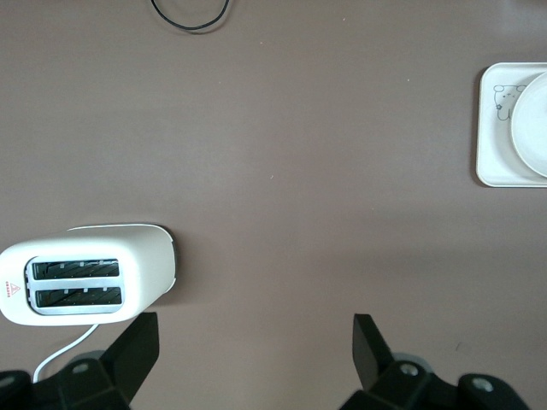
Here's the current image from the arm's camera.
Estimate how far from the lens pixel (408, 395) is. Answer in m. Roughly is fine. 0.09 m
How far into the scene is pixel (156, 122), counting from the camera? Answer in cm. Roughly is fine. 62 cm
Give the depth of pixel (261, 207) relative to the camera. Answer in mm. 624 mm
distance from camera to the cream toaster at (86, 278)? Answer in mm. 499 mm
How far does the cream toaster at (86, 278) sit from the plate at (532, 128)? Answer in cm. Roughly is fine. 80 cm
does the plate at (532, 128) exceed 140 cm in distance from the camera no
